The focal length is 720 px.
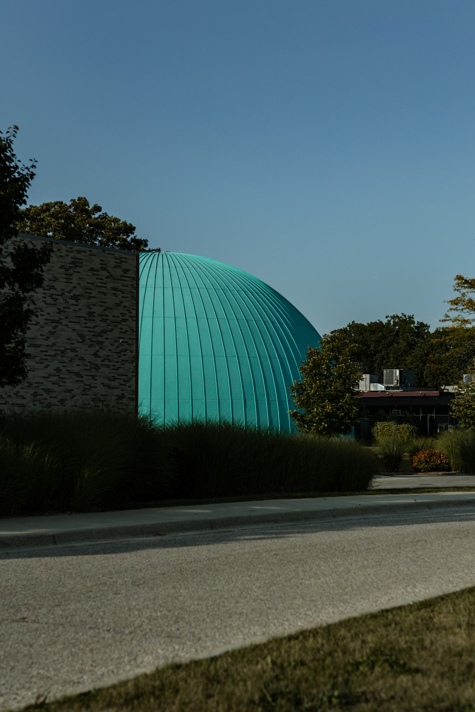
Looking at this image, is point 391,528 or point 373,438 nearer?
point 391,528

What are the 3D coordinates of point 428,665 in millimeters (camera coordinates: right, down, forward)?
(1190, 1926, 4477)

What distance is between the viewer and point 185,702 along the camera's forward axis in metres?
3.97

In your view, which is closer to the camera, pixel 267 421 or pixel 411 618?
pixel 411 618

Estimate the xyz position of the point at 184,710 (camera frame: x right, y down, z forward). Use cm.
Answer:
(-28, 190, 385)

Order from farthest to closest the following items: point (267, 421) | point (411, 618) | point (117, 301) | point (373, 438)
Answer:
point (373, 438)
point (267, 421)
point (117, 301)
point (411, 618)

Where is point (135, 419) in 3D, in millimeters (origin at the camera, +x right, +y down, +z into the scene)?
(-2324, 1446, 16406)

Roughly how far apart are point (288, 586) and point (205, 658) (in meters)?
2.50

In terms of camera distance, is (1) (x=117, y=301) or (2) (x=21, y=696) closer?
(2) (x=21, y=696)

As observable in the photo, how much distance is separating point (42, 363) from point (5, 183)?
9118 mm

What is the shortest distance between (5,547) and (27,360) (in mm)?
12809

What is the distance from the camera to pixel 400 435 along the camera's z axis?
38.2 metres

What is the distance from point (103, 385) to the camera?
2347cm

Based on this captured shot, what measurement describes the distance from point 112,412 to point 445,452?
1760cm

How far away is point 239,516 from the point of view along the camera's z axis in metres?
12.4

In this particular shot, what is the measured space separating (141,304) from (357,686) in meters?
32.2

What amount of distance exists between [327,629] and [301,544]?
459 cm

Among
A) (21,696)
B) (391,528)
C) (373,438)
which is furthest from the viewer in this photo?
(373,438)

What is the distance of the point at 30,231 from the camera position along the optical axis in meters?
44.5

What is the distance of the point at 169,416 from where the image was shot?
103 feet

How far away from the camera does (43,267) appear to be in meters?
22.3

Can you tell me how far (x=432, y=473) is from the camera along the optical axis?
94.7ft

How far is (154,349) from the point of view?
33.2 metres
